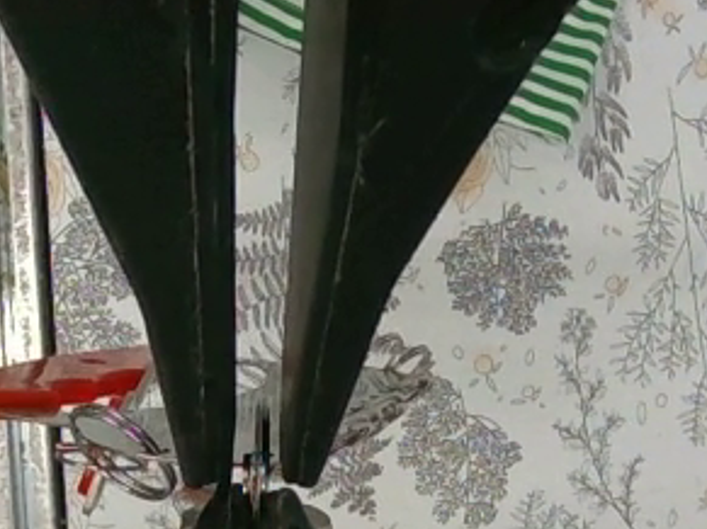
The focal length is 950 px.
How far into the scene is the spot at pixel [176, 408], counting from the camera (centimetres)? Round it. ~12 centimetres.
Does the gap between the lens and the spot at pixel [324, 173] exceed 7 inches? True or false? False.
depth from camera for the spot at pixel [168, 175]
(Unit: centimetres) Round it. ~10 centimetres.
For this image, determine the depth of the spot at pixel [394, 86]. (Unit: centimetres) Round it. ~9 centimetres.
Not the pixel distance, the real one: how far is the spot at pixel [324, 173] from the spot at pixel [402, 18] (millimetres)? ~22 millimetres.
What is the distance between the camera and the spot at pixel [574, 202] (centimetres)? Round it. ~46 centimetres.
